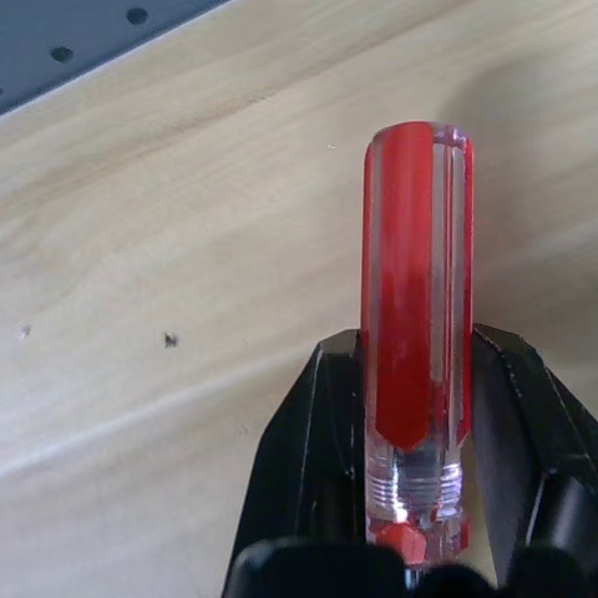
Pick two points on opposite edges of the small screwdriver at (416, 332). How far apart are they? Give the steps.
Actual size ≈ 8.9 cm
Edges: (416, 121), (416, 567)
Size in the image = 567 − 121 = 446 px
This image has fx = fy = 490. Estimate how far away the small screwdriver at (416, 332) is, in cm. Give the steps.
Depth = focal length × actual size ÷ size in the image = 490 × 8.9 ÷ 446 = 9.8 cm
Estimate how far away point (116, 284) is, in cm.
14.2
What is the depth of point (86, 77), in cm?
15.1
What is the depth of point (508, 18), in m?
0.12
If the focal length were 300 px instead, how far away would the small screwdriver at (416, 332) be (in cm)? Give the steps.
Depth = focal length × actual size ÷ size in the image = 300 × 8.9 ÷ 446 = 6.0 cm
